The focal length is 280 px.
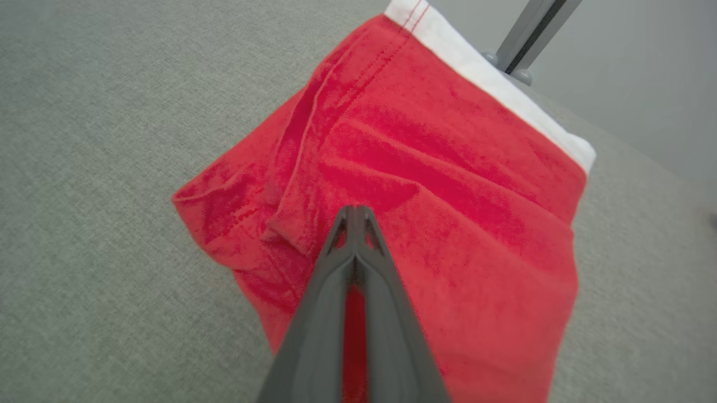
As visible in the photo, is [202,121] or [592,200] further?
[592,200]

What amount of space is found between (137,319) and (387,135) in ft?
0.443

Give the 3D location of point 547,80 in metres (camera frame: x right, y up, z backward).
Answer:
(0.347, 0.213, -0.493)

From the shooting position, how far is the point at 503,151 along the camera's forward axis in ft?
0.438

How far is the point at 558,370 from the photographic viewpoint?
126 mm

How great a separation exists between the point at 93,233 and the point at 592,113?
0.677 m

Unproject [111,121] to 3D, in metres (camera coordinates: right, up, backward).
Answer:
(-0.137, 0.043, -0.151)

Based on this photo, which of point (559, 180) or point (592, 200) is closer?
point (559, 180)

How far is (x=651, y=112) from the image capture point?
17.06 inches

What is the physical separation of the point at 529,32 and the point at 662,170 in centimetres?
33.8

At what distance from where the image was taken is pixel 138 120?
0.153 metres

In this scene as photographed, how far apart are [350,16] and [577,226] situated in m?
0.257

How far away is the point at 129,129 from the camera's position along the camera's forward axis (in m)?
0.150

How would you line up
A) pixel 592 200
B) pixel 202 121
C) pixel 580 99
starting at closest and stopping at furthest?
1. pixel 202 121
2. pixel 592 200
3. pixel 580 99

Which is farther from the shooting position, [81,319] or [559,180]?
[559,180]

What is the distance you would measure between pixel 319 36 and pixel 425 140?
15.5 cm

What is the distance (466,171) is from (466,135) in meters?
0.019

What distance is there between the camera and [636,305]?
0.501ft

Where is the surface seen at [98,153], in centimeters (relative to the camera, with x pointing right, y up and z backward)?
(-13.5, 2.3, -14.0)

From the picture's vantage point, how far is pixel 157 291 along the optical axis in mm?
116

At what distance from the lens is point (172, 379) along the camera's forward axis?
104 millimetres

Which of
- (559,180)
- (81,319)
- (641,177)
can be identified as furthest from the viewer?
(641,177)

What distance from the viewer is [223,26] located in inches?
8.19
